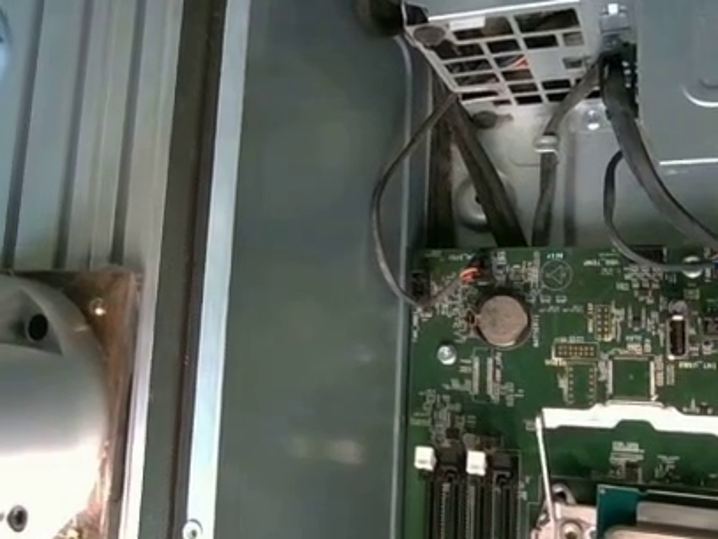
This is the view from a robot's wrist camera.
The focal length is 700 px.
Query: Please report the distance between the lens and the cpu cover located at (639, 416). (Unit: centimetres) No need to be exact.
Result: Its depth is about 25 centimetres.
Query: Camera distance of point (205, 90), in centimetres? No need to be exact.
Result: 16 centimetres or so.
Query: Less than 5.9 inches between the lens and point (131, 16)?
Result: No
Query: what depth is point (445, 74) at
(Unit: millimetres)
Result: About 251 millimetres.
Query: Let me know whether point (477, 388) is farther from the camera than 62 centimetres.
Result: No
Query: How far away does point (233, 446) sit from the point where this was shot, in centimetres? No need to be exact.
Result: Somewhere near 17 centimetres.
